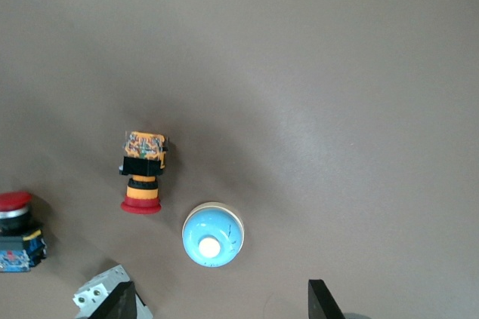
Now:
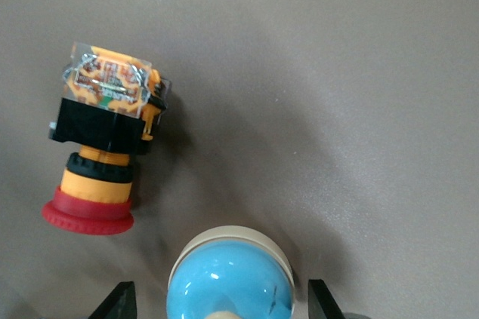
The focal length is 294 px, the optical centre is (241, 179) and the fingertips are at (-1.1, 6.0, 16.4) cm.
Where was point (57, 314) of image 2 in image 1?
[128, 260]
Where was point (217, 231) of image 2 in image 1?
[202, 205]
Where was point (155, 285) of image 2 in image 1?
[175, 237]
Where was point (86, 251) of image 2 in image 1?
[141, 222]
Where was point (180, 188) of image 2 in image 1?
[181, 188]
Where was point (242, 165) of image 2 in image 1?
[209, 172]
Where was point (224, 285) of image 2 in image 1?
[207, 228]
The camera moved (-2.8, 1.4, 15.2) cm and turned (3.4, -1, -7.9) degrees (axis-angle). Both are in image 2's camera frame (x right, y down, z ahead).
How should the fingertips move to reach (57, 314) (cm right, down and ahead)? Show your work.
Match in image 1: (128, 260)
Lens distortion: small
Without the rotation = (128, 260) rotated by (-3.4, 1, 7.9) degrees = (121, 262)
Parallax in x = 121 - 57 = 64 px
Pixels from centre = 121 - 241 = -120 px
Depth = (focal length × move right - pixels from centre × move ahead) / parallax = (294 × (-2.8) - (-120) × 15.2) / 64 = (-823.2 - (-1824)) / 64 = 1000.8 / 64 = 15.6 cm
Right of the camera ≈ -9.9 cm
Down from the camera ≈ 7.3 cm
From the fingertips = (right, down, depth) - fingertips = (-9.9, 7.3, 15.6) - (-1.1, 6.0, 16.4) = (-8.8, 1.3, -0.8) cm
Would closing now pinch that exact spot? no
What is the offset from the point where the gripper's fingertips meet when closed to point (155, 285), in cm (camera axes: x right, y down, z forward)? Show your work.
Match in image 1: (175, 237)
Lens distortion: small
Without the rotation = (175, 237) rotated by (-3.4, 1, 7.9) degrees = (171, 246)
Parallax in y = 246 - 285 = -39 px
Pixels from centre = 246 - 179 = 67 px
Depth = (focal length × move down - pixels from centre × move ahead) / parallax = (294 × 1.4 - 67 × 15.2) / (-39) = (411.6 - 1018.4) / (-39) = -606.8 / (-39) = 15.6 cm
Right of the camera = (x - centre x) × depth / focal length = (155 - 241) × 15.6 / 294 = -4.6 cm
Down from the camera = (y - centre y) × depth / focal length = (285 - 179) × 15.6 / 294 = 5.6 cm
From the fingertips = (right, down, depth) - fingertips = (-4.6, 5.6, 15.6) - (-1.1, 6.0, 16.4) = (-3.5, -0.4, -0.8) cm
Would closing now pinch that exact spot? maybe
